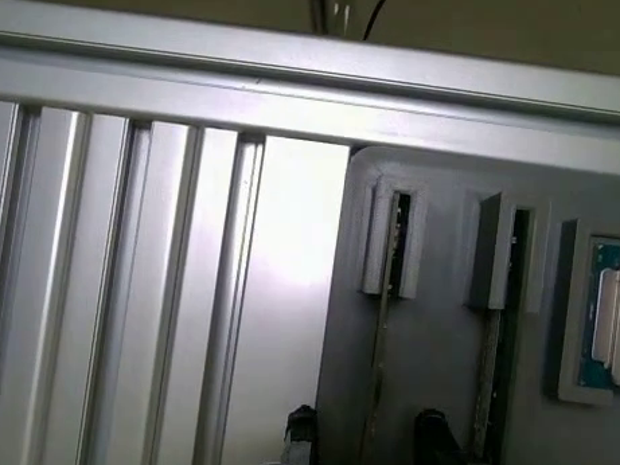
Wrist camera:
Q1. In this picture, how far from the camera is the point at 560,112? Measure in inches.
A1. 7in, roughly.

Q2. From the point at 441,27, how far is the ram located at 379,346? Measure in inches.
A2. Close to 41in.

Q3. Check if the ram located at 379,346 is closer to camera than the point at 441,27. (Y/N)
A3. Y

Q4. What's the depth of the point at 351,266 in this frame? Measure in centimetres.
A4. It's roughly 18cm from the lens.

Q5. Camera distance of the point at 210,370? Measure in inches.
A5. About 7in from the camera.

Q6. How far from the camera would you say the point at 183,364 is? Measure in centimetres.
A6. The camera is 18cm from the point at 183,364.

